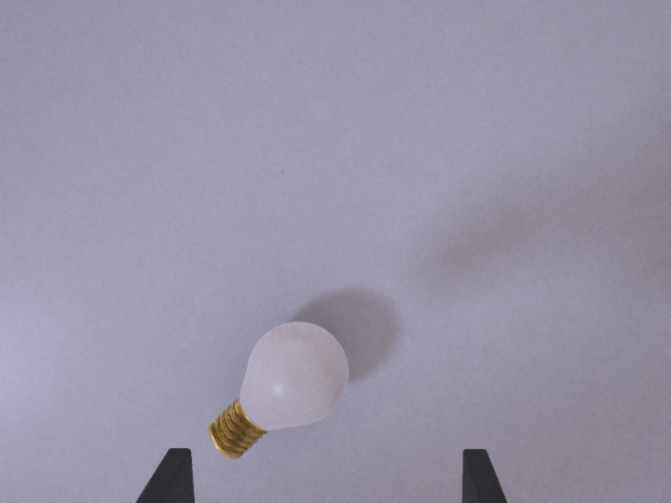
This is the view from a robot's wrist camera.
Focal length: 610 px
Q: At what distance from the camera does point (495,340) appear? Report lengths in inches. Tell me briefly.
A: Somewhere near 9.2 inches.
Q: How far is the bulb @ (283,387) from me, looking through this camera? Report lengths in inches. Tell me briefly.
A: The bulb @ (283,387) sits about 8.0 inches away.
Q: What is the depth value of point (662,269)? Report lengths in inches. Tell me briefly.
A: Its depth is about 9.0 inches.
Q: What's the depth to point (507,108)? Report lengths in inches. Tell me briefly.
A: It's roughly 8.7 inches from the lens.
Q: In this photo, does point (54,113) lie less than 3.8 inches from the point the shot was taken from? Reply YES or NO.
A: NO.
Q: What's the depth of point (177,410) in this frame? Report lengths in inches. Tell me briefly.
A: It's 9.6 inches away.
